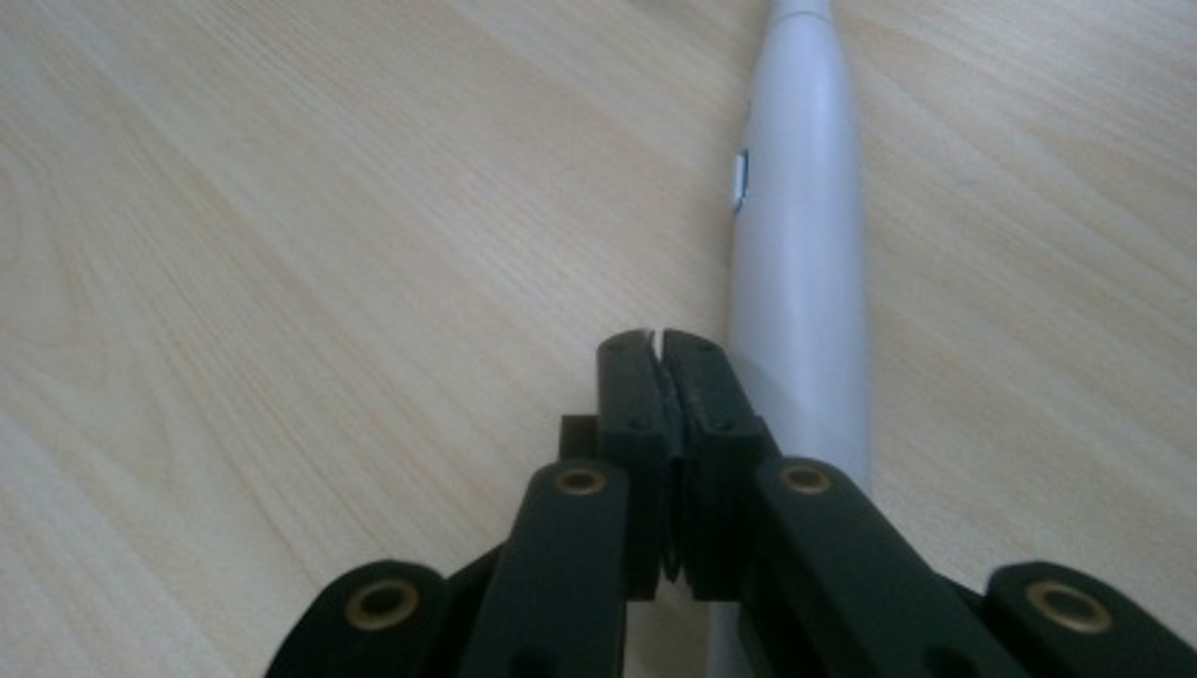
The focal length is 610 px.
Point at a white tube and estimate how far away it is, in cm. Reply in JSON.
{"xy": [800, 323], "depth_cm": 10.0}
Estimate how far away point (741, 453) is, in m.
0.076
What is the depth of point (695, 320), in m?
0.133
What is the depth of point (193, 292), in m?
0.145
